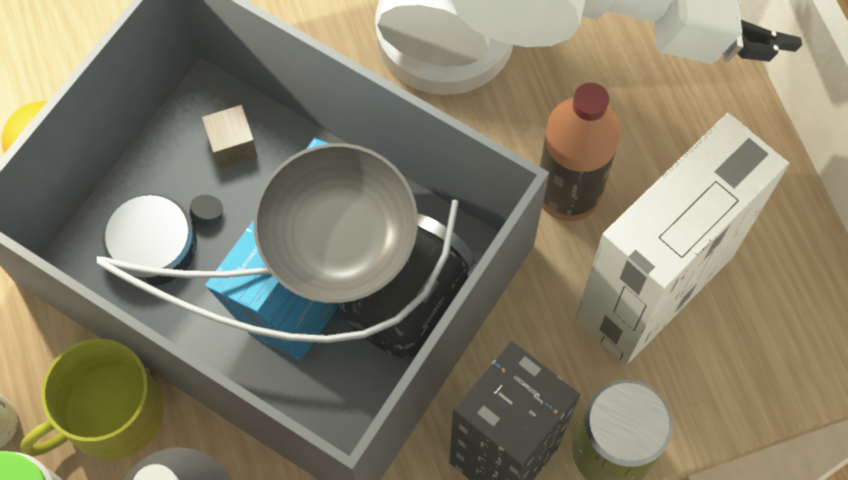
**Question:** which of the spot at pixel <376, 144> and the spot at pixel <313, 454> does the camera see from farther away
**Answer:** The spot at pixel <376, 144>, I'd say.

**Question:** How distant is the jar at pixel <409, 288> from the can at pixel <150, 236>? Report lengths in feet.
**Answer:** Roughly 0.8 feet.

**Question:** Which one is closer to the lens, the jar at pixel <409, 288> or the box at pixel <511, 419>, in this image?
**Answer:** It looks like the box is nearer.

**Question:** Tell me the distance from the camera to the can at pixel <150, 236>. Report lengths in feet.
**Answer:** Maybe 4.1 feet.

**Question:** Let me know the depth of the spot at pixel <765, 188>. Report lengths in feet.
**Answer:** 3.5 feet.

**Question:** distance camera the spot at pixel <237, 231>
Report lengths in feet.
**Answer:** 4.2 feet, roughly.

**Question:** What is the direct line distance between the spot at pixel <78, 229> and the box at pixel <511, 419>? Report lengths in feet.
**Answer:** roughly 1.7 feet

